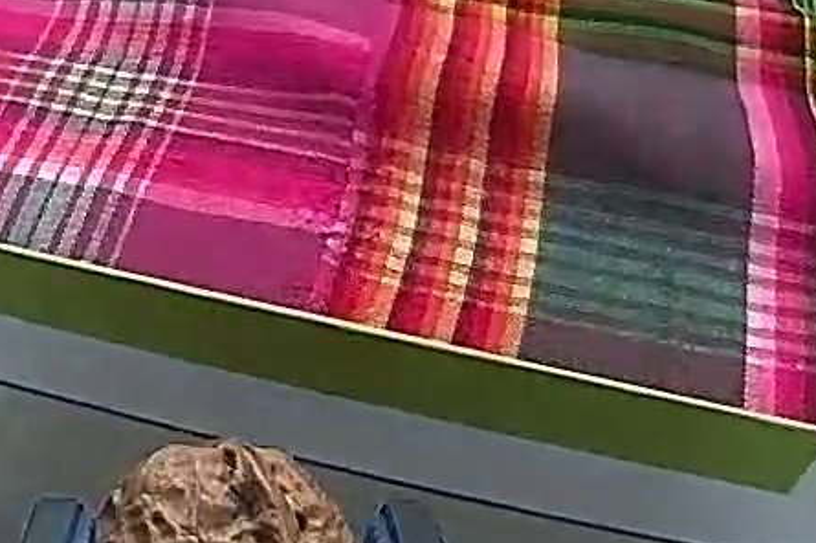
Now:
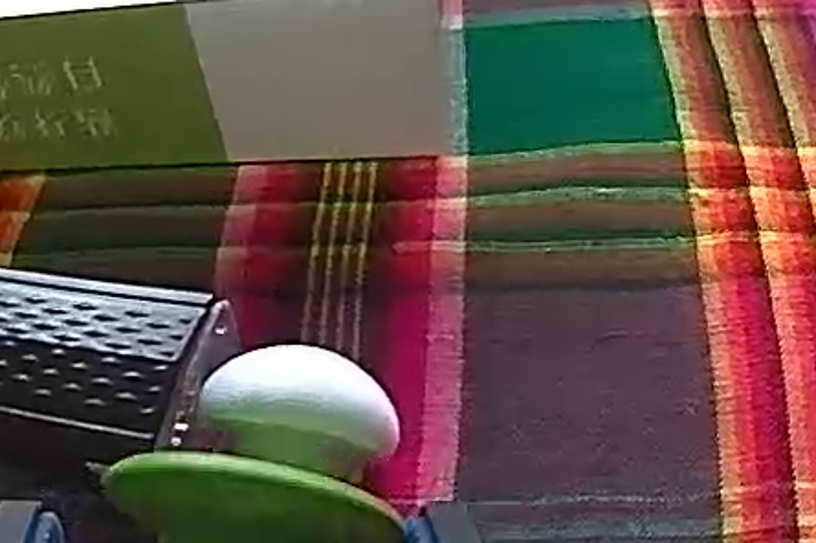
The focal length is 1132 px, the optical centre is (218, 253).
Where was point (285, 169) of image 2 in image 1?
out of view
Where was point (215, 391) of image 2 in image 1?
out of view
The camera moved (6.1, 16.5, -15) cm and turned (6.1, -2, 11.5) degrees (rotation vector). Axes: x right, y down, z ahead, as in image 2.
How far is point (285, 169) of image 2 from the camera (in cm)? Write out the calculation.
Match in image 1: out of view, so can't triangulate
Depth by eye ≈ 19.3 cm
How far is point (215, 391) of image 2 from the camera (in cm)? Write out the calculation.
Match in image 1: out of view, so can't triangulate
Depth by eye ≈ 13.9 cm
